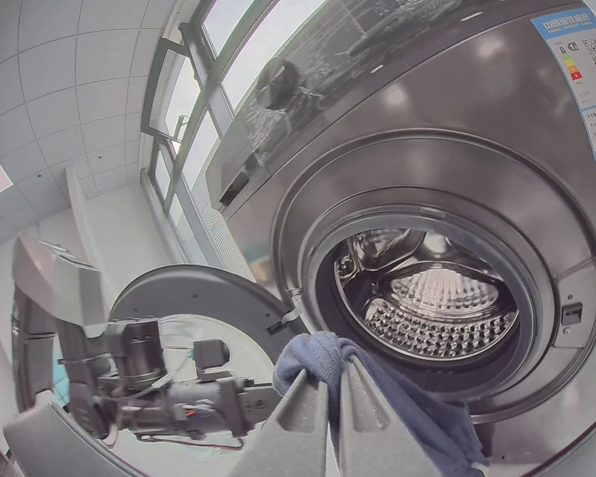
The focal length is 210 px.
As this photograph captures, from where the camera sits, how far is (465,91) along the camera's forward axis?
96 mm

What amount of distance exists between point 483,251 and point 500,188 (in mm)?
54

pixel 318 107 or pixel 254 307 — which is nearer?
pixel 318 107

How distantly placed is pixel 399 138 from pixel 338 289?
0.961 ft

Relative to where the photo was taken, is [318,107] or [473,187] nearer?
[473,187]

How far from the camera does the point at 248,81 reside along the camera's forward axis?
124.9cm

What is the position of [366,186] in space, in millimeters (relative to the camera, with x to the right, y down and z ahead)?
(67, -52, 194)

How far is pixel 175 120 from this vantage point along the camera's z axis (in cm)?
216.2

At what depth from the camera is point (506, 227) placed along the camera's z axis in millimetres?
115

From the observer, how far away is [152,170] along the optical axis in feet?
11.24

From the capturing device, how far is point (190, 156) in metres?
2.20

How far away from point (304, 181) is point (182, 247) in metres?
3.96

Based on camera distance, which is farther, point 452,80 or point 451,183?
point 451,183

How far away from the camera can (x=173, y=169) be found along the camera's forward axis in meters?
2.63

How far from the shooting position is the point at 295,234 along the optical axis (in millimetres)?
297

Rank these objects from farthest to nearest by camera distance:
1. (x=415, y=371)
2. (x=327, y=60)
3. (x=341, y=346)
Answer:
(x=415, y=371) → (x=327, y=60) → (x=341, y=346)

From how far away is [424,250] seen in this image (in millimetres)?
434

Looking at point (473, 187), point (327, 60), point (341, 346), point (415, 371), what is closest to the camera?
point (341, 346)

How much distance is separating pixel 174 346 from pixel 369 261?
0.51 metres

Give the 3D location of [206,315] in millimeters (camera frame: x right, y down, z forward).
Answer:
(-160, 129, 331)

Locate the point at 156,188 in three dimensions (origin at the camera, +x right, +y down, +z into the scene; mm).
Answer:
(-2702, -947, 3530)

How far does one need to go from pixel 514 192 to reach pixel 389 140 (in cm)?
11.0

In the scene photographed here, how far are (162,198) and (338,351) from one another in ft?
14.21
